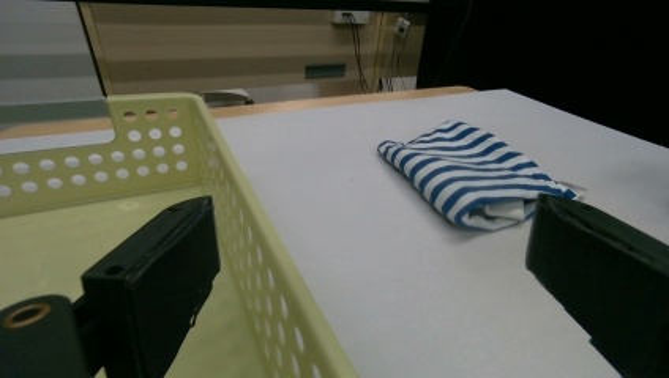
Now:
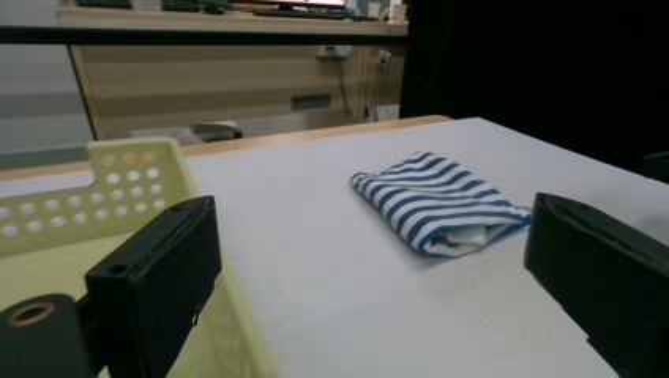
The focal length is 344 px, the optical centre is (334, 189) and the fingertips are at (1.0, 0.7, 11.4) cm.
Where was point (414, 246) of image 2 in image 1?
[450, 217]
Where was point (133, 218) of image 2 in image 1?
[154, 178]
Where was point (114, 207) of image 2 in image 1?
[135, 166]
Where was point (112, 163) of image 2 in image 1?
[133, 119]
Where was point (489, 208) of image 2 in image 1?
[529, 181]
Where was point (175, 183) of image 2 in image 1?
[200, 143]
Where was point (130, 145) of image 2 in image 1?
[152, 101]
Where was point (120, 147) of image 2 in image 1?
[142, 102]
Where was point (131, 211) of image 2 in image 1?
[153, 172]
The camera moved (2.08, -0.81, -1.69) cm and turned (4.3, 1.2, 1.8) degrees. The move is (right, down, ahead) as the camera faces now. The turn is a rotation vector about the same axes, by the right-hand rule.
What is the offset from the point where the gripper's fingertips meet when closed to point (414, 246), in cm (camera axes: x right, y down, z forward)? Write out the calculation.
Match in image 1: (450, 217)
Lens distortion: small
Without the rotation = (450, 217) rotated by (-4.3, -1.2, -1.8) degrees = (444, 239)
Shift in x = 444 - 414 = 30 px
Pixels from centre = 444 - 334 = 110 px
Depth = (focal length · move right - pixels from centre · move ahead) / shift = (344 · 2.08 - 110 · (-1.69)) / 30 = (715.52 - (-185.9)) / 30 = 901.42 / 30 = 30.0 cm
Right of the camera = (x - centre x) · depth / focal length = (414 - 334) · 30.0 / 344 = 7.0 cm
Down from the camera = (y - centre y) · depth / focal length = (246 - 189) · 30.0 / 344 = 5.0 cm
From the fingertips = (right, down, depth) - fingertips = (7.0, 5.0, 30.0) - (1.0, 0.7, 11.4) = (6.0, 4.3, 18.6) cm
Between the fingers? no
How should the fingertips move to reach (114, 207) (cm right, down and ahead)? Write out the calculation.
Match in image 1: (135, 166)
Lens distortion: small, but the point shifts too little to triangulate reliably
Depth by eye ≈ 29.3 cm
Right of the camera ≈ -19.0 cm
Down from the camera ≈ 1.5 cm
From the fingertips = (right, down, depth) - fingertips = (-19.0, 1.5, 29.3) - (1.0, 0.7, 11.4) = (-20.0, 0.8, 17.9) cm
Between the fingers? no
